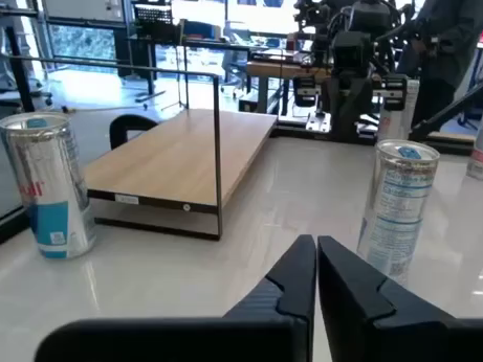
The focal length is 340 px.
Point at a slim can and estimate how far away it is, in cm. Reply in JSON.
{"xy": [408, 160], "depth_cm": 27.4}
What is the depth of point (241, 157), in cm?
49.6
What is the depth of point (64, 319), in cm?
27.7
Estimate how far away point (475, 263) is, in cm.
38.4
